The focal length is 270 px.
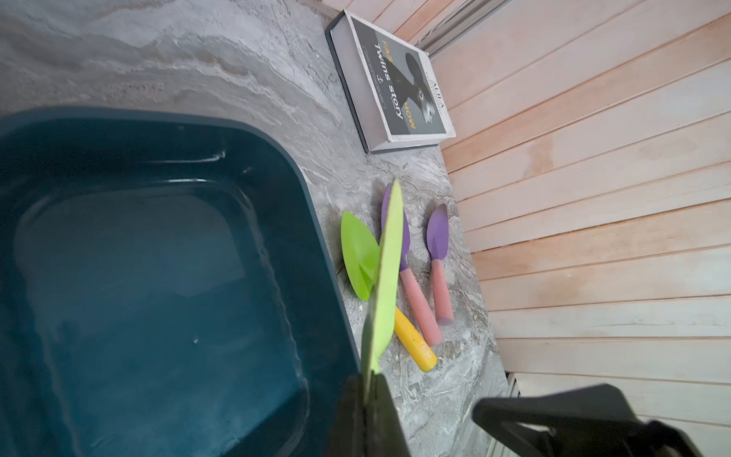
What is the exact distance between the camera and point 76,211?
0.159 m

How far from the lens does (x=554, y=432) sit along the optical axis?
154 mm

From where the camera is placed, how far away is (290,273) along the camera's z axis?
227 mm

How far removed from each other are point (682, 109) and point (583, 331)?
394 mm

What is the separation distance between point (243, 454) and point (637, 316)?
66.6 centimetres

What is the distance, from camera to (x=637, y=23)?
0.447 meters

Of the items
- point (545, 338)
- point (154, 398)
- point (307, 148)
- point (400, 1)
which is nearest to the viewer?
point (154, 398)

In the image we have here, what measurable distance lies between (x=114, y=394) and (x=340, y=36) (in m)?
0.412

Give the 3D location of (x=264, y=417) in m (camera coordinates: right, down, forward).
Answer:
(-0.078, 0.137, 0.211)

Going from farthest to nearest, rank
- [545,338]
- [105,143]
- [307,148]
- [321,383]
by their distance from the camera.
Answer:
[545,338] → [307,148] → [321,383] → [105,143]

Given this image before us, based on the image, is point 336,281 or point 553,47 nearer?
point 336,281

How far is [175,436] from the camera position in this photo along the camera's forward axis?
169 millimetres

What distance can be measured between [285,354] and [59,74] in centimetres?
23.4

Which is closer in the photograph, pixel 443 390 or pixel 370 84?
pixel 370 84

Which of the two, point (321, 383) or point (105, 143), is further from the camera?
point (321, 383)

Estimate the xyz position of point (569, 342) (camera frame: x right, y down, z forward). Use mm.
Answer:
(425, 223, 576)

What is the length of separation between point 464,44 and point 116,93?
2.051ft

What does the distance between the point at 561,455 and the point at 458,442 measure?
30.7 centimetres

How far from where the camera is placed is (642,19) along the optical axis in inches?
17.46

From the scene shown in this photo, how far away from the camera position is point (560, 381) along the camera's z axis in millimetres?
597

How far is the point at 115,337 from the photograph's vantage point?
0.522 ft

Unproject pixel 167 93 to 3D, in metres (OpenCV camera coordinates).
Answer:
(-0.154, -0.098, 0.213)

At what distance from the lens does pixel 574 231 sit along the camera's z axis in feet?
1.775
